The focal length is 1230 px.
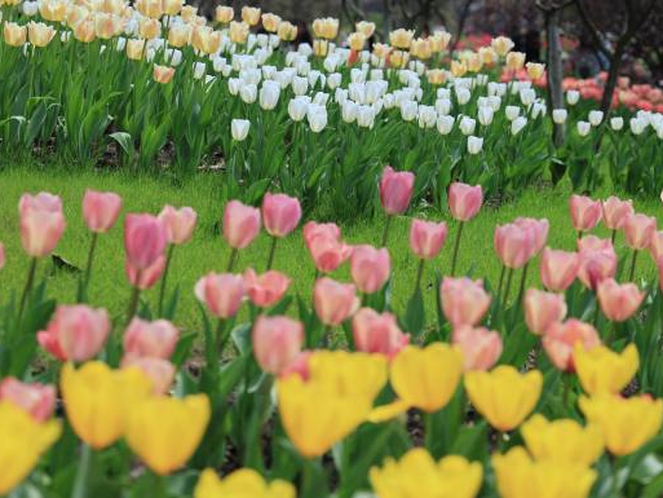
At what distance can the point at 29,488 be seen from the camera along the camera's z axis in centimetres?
178

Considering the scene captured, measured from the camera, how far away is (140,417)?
1530 millimetres

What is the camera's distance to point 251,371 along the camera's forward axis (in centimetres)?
263

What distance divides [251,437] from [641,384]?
1.28m

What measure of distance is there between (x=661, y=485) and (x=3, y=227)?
2668mm

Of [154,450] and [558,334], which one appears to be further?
[558,334]

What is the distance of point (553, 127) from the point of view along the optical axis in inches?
294

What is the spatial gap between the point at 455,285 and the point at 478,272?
2.15 m

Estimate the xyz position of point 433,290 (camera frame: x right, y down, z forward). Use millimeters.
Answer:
(346, 140, 4181)

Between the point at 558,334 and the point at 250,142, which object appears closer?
the point at 558,334

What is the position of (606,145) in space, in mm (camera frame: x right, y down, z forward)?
(1615, -607, 7255)

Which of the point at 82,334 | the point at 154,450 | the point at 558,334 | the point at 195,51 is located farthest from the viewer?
the point at 195,51

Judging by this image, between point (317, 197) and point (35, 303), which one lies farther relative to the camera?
point (317, 197)

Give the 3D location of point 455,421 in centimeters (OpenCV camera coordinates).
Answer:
(24, 33, 234)

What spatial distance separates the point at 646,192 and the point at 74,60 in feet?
10.5

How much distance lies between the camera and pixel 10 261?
372cm

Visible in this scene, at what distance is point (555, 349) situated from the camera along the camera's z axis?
7.29 ft

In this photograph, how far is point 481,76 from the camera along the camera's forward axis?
933 cm

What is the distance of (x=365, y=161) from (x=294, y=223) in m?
2.40

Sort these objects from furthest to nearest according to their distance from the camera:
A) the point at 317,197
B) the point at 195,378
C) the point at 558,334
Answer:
1. the point at 317,197
2. the point at 195,378
3. the point at 558,334

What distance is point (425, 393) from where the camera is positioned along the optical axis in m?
1.91

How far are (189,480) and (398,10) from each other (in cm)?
1538

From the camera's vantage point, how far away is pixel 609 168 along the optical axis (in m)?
7.29
